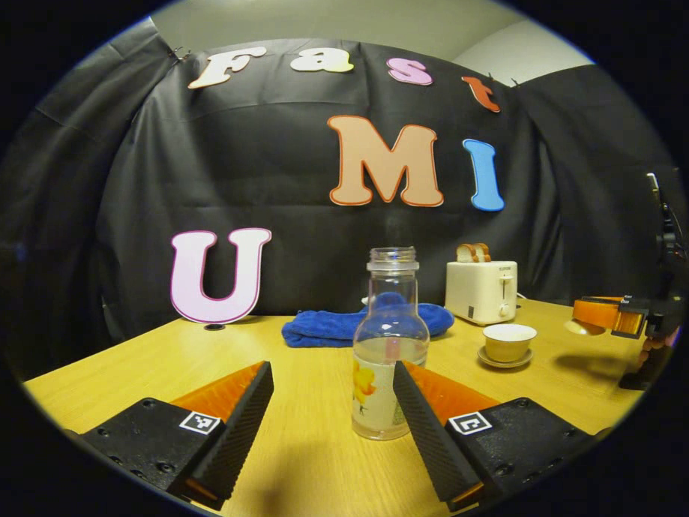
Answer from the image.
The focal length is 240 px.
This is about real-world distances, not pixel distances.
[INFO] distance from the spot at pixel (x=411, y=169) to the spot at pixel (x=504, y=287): 47.1 centimetres
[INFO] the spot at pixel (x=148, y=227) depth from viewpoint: 51.7 centimetres
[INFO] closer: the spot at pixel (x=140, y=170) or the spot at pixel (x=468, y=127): The spot at pixel (x=140, y=170)
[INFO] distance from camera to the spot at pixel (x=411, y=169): 67.9 centimetres
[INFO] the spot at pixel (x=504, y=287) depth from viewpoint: 46.1 centimetres
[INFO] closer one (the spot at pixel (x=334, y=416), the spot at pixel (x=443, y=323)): The spot at pixel (x=334, y=416)
